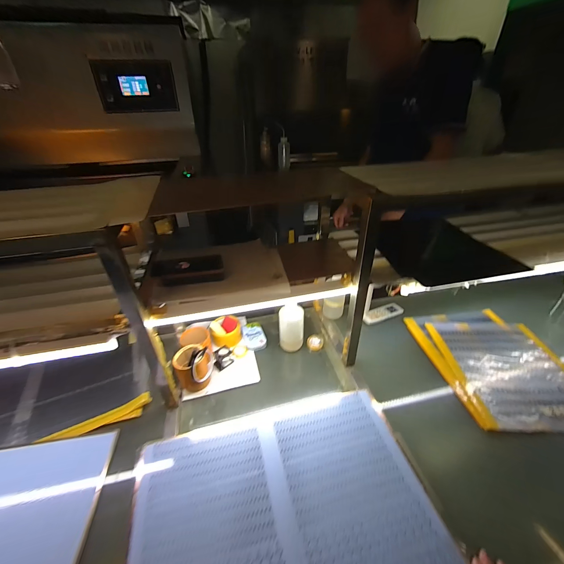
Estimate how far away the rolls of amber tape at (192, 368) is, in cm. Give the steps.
Edge pixels: (192, 344), (192, 393)
Physical span ≈ 13.7 cm
Apparent span = 393 - 344 = 49 px
Focal length ≈ 280 px
Distance from the camera = focal length · physical span / apparent span = 280 · 13.7 / 49 = 78.3 cm
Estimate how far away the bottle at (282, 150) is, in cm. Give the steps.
Edge pixels: (282, 126), (282, 170)
Physical span ≈ 28.0 cm
Apparent span = 170 - 126 = 44 px
Distance from the camera = focal length · physical span / apparent span = 280 · 28.0 / 44 = 178.2 cm
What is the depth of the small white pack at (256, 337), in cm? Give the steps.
Edge pixels: (254, 322), (254, 351)
Physical span ≈ 9.8 cm
Apparent span = 351 - 322 = 29 px
Distance from the camera = focal length · physical span / apparent span = 280 · 9.8 / 29 = 94.6 cm
